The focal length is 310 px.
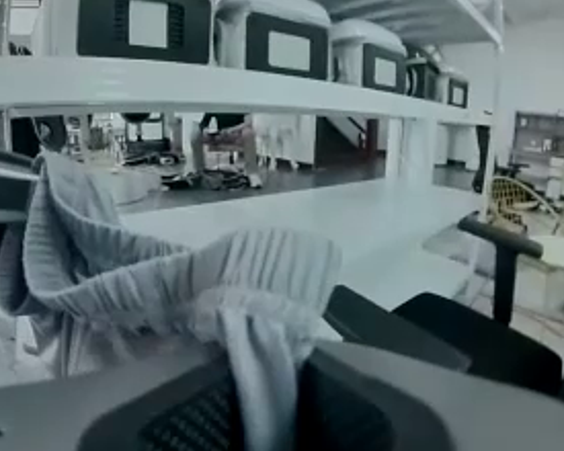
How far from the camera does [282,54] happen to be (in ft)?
2.029

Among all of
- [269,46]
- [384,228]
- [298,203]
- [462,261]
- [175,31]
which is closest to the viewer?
[175,31]

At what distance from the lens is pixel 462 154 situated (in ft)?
15.343

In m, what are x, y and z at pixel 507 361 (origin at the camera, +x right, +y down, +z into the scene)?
(0.528, 0.340, 0.629)

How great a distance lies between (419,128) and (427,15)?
85.3 centimetres

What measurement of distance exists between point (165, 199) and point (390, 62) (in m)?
2.291

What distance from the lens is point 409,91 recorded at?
1012mm

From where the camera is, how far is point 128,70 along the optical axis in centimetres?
30.5

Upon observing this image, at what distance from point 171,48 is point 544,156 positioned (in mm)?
5173

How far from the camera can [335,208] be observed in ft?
3.816

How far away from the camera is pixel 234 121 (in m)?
3.053

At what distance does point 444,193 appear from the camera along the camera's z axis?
155.6cm

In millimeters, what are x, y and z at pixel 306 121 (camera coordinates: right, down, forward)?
(323, -1336, 3842)

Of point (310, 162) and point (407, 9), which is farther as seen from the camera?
point (310, 162)

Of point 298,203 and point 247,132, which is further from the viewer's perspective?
point 247,132

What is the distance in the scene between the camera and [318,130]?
4.054 m

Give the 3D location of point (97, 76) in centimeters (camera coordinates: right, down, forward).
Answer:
(-20.6, -15.9, 28.6)

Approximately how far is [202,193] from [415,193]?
6.218 ft

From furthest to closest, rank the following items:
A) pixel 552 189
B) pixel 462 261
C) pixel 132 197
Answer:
pixel 552 189
pixel 132 197
pixel 462 261

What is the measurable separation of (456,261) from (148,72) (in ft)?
6.380

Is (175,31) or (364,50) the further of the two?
(364,50)

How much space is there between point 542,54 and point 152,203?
17.817 ft

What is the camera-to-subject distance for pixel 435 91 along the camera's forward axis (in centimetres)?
118.3
